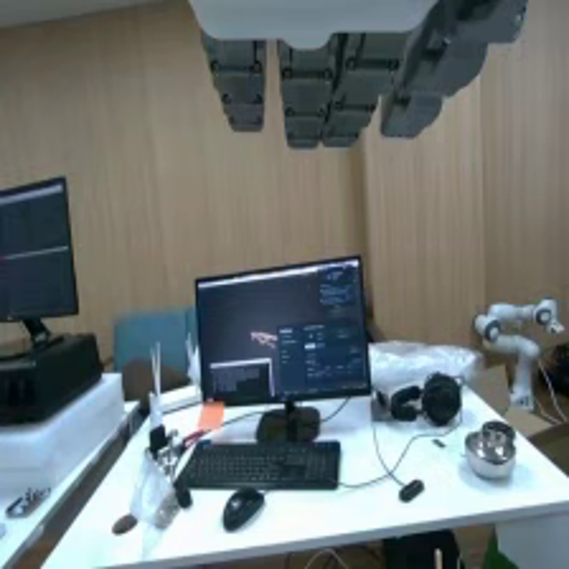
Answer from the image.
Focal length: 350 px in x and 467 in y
Would a photo of the monitor taken from the same distance as one of the metal pot at 488,453 show it smaller?
no
If you stood in front of the camera, facing it, which way, right or left, would you turn your head to look straight at the metal pot at 488,453?
left
